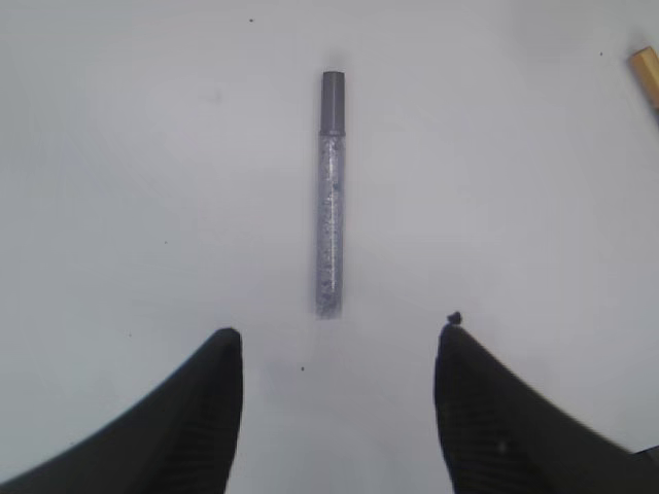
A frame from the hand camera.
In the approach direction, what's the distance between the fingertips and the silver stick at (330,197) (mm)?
About 152 millimeters along the axis.
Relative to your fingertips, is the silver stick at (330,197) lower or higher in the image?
In the image, the silver stick at (330,197) appears higher than the fingertips.
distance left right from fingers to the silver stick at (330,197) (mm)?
4 millimeters to the left or so.
